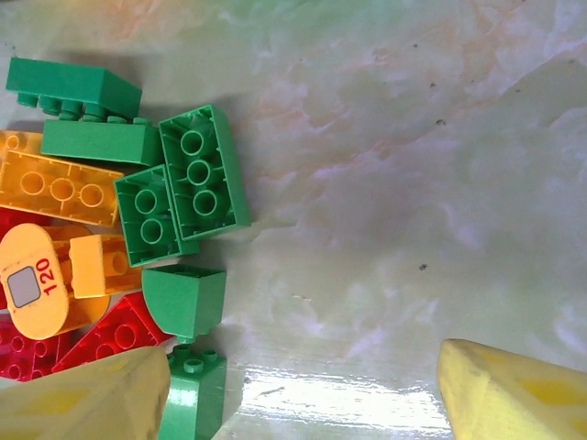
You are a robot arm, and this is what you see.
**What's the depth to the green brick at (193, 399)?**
16.5cm, roughly.

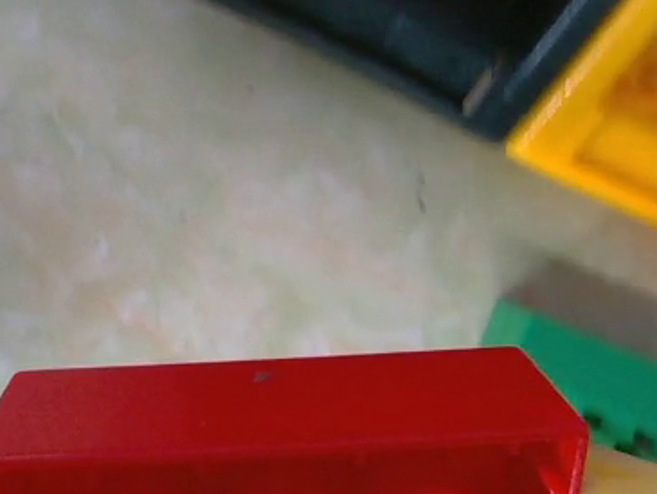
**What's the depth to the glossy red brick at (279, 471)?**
7.3cm, roughly.

